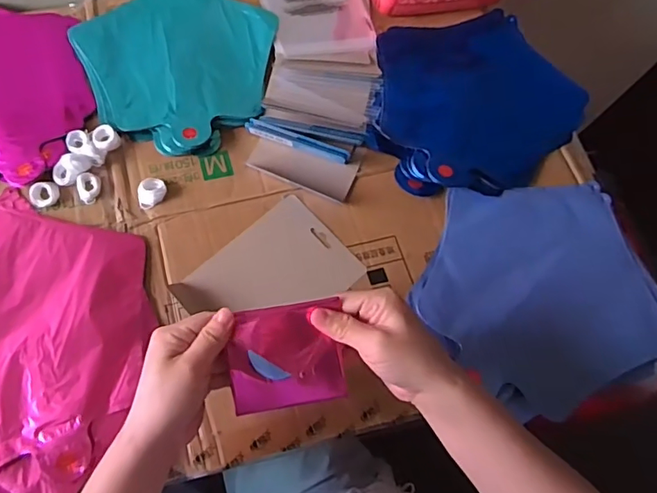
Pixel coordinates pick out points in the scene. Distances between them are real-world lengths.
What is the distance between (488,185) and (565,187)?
96 millimetres

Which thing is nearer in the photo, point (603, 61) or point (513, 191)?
point (513, 191)

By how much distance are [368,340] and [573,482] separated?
0.609 ft

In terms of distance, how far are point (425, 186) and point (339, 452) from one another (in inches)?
12.43

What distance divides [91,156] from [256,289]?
0.226m

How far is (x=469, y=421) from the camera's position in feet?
1.305

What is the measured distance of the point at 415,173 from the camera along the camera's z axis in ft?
1.916

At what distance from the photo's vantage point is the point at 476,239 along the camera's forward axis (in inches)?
22.54

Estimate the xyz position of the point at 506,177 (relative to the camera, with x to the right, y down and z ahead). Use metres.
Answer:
(0.193, -0.077, 0.606)

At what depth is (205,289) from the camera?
502 mm

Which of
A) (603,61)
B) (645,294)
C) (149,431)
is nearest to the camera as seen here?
(149,431)

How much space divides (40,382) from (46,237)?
0.144 meters

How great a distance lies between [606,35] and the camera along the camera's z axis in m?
1.346

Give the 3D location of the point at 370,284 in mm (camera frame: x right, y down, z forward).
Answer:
(39, 38, 538)

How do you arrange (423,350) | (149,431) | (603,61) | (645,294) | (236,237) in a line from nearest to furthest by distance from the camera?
(149,431) < (423,350) < (236,237) < (645,294) < (603,61)

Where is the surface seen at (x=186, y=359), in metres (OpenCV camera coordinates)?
(-0.104, 0.082, 0.364)

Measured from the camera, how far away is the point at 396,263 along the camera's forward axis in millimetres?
553

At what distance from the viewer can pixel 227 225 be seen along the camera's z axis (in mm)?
535

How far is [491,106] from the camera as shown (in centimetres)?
64.3

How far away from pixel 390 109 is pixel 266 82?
0.483ft

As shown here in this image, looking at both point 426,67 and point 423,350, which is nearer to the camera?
point 423,350

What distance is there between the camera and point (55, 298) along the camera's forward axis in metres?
0.462
